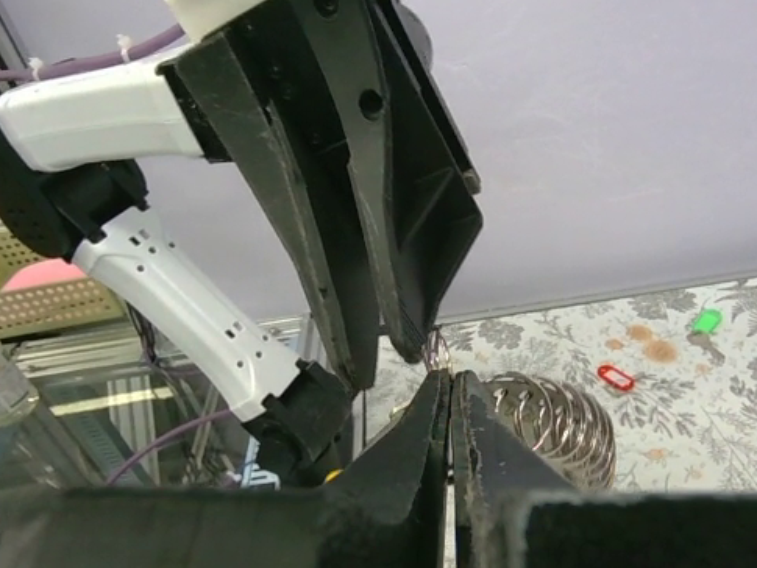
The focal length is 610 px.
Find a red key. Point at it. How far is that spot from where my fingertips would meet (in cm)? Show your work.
Where the fingertips would meet: at (453, 383), depth ≈ 14.9 cm
Red key: at (617, 378), depth ≈ 70.4 cm
Forward = object depth − fingertip depth = 70.4 − 14.9 = 55.5 cm
Right of the fingertips ≈ 18.6 cm
Down from the fingertips ≈ 6.4 cm
Straight-line distance = √(forward² + right² + down²) = √(55.5² + 18.6² + 6.4²) = 58.9 cm
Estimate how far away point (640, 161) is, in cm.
78.5
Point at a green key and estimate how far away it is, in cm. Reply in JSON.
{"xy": [707, 322], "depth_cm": 76.3}
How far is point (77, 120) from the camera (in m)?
0.38
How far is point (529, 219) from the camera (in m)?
0.82
